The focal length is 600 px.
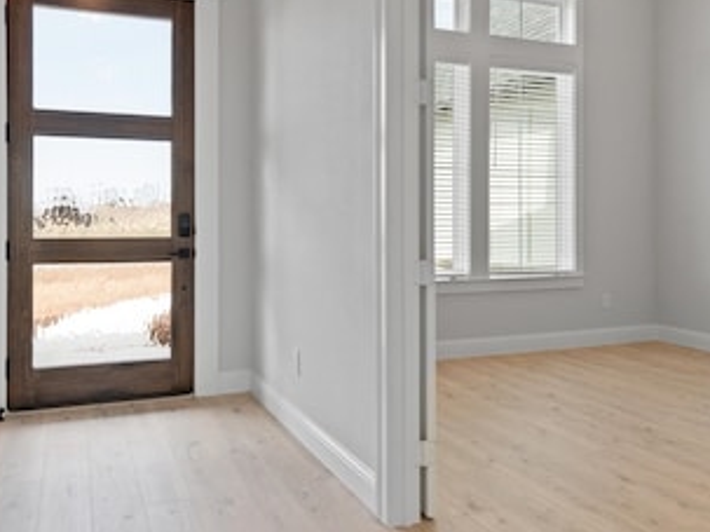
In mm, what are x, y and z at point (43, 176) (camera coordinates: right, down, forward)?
(-1733, -494, 3078)

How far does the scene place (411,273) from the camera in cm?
216

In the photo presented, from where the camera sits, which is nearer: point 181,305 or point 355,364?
point 355,364

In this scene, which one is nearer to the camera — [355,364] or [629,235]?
[355,364]

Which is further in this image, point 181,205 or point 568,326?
point 568,326

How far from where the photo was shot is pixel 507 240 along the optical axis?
5081 millimetres

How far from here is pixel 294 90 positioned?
2.93 metres

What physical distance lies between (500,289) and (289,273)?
2410mm

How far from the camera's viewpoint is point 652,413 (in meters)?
3.69

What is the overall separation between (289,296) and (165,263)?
33.9 inches

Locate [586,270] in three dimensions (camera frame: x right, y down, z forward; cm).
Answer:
(184, 0, 533)

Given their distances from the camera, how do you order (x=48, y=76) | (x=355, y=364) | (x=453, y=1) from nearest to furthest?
(x=355, y=364)
(x=48, y=76)
(x=453, y=1)

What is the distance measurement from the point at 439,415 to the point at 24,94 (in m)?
2.87

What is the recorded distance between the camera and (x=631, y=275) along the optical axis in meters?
5.54

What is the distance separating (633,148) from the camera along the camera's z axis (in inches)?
215

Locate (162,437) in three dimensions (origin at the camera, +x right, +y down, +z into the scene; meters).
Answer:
(-0.95, 0.82, 2.91)

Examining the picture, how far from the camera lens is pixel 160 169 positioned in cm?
337

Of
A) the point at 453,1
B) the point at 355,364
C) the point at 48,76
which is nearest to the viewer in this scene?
the point at 355,364

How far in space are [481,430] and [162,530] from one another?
177 cm

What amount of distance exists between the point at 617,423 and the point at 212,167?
2.60 meters

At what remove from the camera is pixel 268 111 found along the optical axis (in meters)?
3.29

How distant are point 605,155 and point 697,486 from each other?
3226 mm

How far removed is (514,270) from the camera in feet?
16.8
